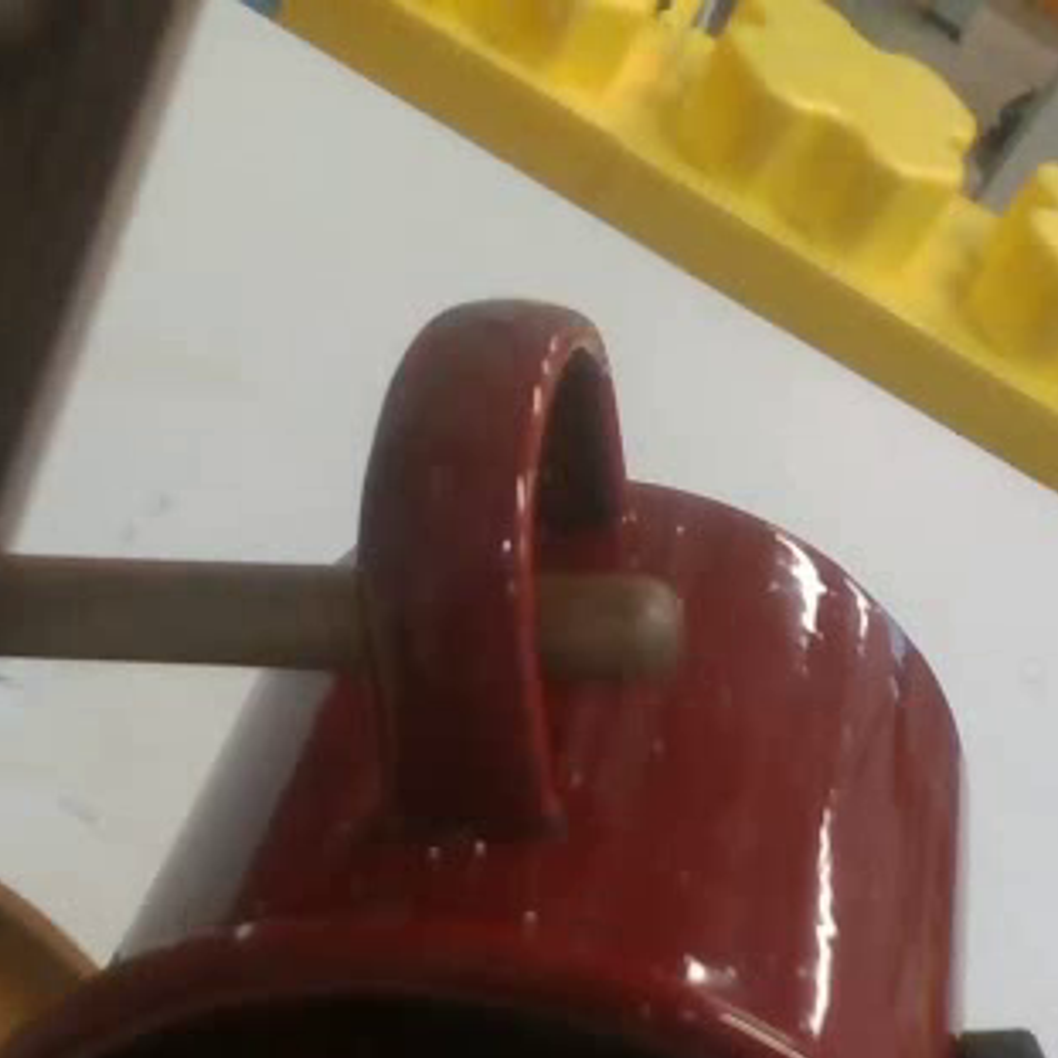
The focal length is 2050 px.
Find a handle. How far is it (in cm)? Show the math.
Position in the image: (494, 450)
Opposite edges: (423, 832), (534, 303)
Size in pixels = sqrt((534 - 423)^2 + (832 - 303)^2) = 541 px
Actual size: about 3.9 cm
Distance = focal length * actual size / size in pixels = 2050 * 3.9 / 541 = 14.8 cm
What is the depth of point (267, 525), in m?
0.434
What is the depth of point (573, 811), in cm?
15.0
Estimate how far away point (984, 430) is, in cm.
89.3
